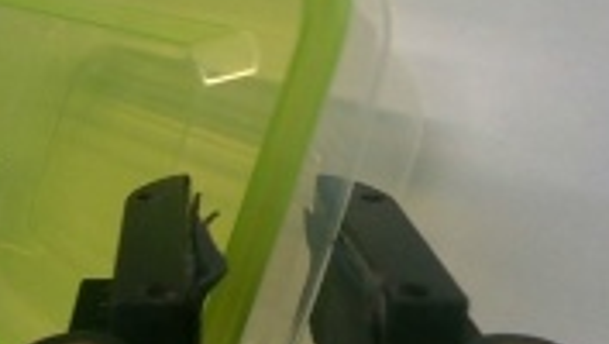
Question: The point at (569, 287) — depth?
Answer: Approx. 0.132 m

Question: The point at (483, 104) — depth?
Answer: Approx. 0.153 m

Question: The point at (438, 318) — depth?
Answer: Approx. 0.073 m

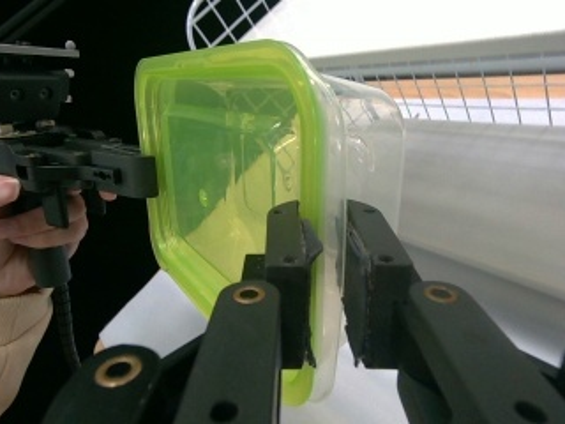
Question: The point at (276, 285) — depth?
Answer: Approx. 0.075 m

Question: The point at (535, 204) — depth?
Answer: Approx. 0.304 m

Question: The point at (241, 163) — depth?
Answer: Approx. 0.191 m

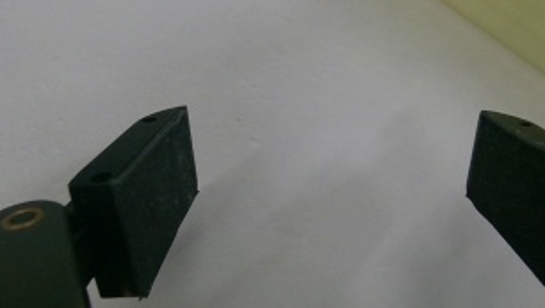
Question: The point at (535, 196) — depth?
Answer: Approx. 0.073 m

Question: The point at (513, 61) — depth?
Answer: Approx. 0.149 m

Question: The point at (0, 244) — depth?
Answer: Approx. 0.065 m

